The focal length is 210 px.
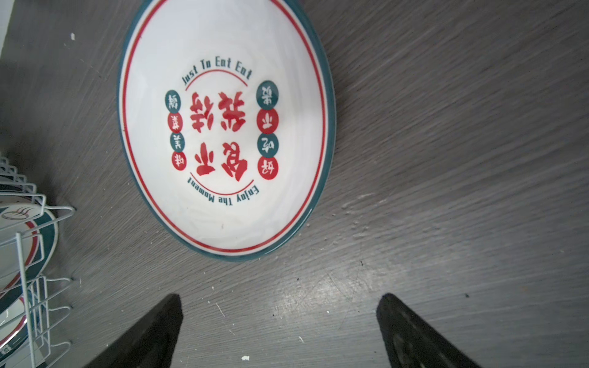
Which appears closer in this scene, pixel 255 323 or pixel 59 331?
pixel 255 323

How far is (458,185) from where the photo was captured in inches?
4.78

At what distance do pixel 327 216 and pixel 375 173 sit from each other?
46mm

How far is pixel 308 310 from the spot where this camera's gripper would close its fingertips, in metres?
0.103

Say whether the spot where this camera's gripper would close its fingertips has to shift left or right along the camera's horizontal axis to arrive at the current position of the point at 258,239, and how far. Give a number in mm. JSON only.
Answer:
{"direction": "left", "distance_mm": 21}

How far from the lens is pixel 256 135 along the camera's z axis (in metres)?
0.155

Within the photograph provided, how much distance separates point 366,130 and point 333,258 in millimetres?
93

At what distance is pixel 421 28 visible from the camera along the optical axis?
11.4cm

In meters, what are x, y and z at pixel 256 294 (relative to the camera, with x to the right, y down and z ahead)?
(-0.028, 0.100, 0.203)

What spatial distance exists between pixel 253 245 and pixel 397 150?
4.77 inches

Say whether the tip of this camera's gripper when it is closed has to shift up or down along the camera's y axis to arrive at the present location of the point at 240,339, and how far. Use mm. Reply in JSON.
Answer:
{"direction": "down", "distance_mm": 105}

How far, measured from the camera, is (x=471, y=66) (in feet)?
0.358

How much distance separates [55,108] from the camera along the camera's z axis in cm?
27.5

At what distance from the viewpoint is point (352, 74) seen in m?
0.132

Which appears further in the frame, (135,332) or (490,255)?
(490,255)

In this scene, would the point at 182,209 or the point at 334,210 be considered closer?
the point at 334,210

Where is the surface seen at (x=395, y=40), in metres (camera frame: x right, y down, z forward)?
(0.065, -0.079, 0.120)

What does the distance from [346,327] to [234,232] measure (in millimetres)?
119

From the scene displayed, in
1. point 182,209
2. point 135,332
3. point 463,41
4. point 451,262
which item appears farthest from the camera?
point 182,209

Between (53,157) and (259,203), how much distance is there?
353 mm

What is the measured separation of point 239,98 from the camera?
0.155m

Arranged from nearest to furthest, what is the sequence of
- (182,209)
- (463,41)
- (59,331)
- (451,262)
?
(463,41) < (451,262) < (182,209) < (59,331)

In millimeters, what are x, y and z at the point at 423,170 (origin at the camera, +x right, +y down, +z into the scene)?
(86, -9, 127)

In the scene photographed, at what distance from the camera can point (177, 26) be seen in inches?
6.02

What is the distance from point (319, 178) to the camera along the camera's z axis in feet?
0.426

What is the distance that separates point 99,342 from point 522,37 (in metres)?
0.632

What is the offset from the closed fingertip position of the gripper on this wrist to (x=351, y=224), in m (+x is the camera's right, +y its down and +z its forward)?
(0.049, -0.024, 0.056)
